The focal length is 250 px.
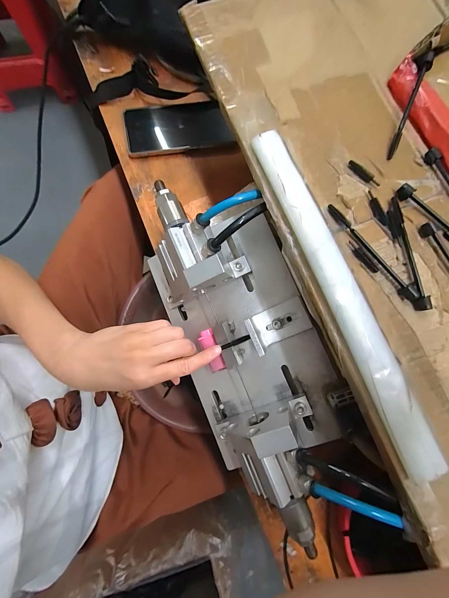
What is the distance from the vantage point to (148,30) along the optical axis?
0.37 m

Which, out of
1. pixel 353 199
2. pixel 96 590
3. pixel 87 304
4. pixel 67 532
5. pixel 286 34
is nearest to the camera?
pixel 353 199

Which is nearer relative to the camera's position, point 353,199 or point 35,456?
point 353,199

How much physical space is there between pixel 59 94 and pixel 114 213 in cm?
128.7

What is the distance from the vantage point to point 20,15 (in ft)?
3.09

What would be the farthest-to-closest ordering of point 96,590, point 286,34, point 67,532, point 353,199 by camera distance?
point 96,590
point 67,532
point 286,34
point 353,199

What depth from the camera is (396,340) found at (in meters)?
0.20

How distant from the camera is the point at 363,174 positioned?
226mm

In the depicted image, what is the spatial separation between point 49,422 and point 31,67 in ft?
5.11

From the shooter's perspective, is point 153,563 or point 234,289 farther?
point 153,563

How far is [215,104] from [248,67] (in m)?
0.17

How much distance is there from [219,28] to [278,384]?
37.9cm

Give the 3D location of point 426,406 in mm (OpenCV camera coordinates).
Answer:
(153, 82, 190)

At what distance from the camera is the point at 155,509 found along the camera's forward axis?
1.344 feet

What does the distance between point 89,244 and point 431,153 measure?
1.488 feet

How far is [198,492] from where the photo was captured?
0.43m

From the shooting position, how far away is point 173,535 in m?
0.55

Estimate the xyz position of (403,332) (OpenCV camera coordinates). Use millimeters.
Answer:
(144, 27, 201)

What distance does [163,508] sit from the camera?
16.37 inches

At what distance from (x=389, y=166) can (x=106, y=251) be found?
40.5 cm

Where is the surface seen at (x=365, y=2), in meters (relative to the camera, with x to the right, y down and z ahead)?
(0.149, -0.313, 0.265)

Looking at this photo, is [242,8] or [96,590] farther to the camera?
[96,590]

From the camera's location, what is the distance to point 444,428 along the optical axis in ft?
0.61
